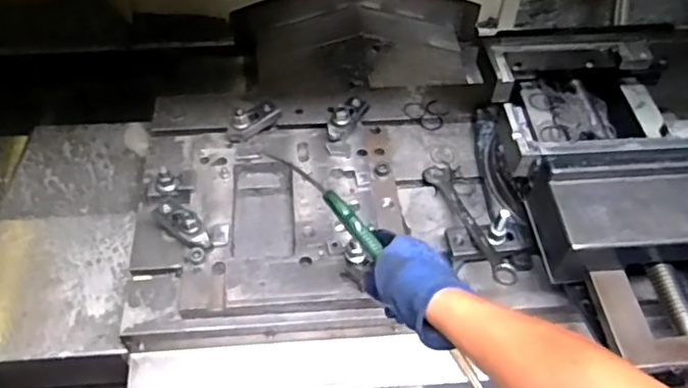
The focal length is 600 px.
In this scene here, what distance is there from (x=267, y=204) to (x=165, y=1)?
0.88 m

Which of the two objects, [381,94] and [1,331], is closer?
[1,331]

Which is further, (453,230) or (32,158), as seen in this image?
(32,158)

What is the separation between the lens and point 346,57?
4.966ft

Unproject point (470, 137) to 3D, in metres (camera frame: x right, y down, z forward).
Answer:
(0.222, -0.100, 1.057)

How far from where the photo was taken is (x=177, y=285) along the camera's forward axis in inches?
35.16

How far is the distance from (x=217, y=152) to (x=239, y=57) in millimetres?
760

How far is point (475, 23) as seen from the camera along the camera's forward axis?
5.544 ft

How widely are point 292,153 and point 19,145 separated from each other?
0.53m

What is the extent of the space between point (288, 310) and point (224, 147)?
1.031 feet

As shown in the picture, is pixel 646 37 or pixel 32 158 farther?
pixel 32 158

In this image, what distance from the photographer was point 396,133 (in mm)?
1064

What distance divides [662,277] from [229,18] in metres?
1.28

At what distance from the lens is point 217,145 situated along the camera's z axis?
1.01 metres

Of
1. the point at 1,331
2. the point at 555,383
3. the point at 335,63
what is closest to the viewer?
the point at 555,383

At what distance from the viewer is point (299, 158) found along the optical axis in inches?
39.09

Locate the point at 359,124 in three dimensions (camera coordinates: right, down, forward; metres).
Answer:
(0.028, -0.122, 1.045)

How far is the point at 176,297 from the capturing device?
2.884 feet

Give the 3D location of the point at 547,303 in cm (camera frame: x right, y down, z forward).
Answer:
(29.7, 16.0, 87.4)

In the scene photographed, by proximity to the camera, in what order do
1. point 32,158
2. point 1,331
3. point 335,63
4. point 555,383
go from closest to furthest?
point 555,383, point 1,331, point 32,158, point 335,63

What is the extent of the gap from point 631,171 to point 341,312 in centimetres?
43.3

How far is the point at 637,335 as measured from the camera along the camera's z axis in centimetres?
71.6

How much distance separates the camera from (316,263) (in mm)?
876
